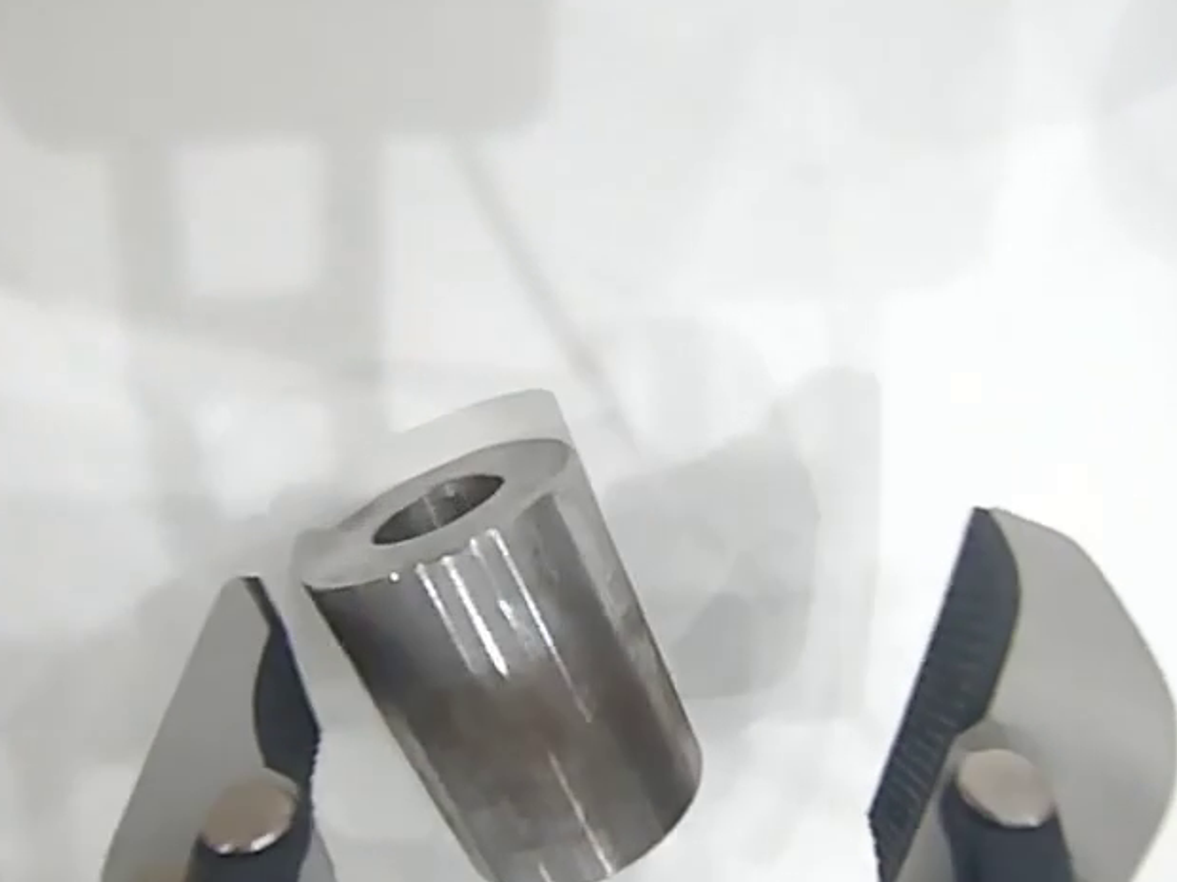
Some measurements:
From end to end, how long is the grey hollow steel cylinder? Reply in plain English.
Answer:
It's about 0.058 meters long.
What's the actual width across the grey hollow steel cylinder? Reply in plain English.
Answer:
The grey hollow steel cylinder: about 0.033 meters.
